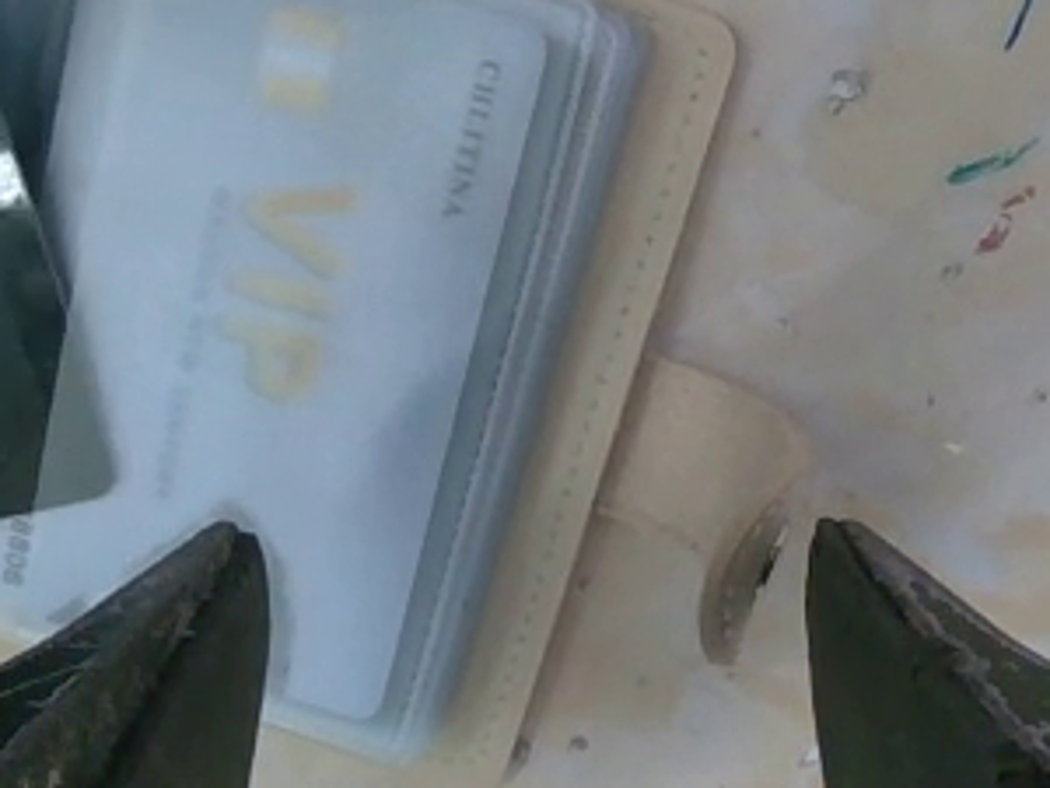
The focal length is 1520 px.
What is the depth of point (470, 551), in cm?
18.2
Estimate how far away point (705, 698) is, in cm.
19.8
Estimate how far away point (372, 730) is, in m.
0.186
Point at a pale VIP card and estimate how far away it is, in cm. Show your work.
Location: (281, 176)
Edge pixels: (73, 273), (471, 370)
Size in pixels = √((471 - 73)² + (370 - 273)²) = 410 px
Actual size ≈ 4.8 cm
Depth = focal length × actual size / size in pixels = 1520 × 4.8 / 410 = 17.8 cm
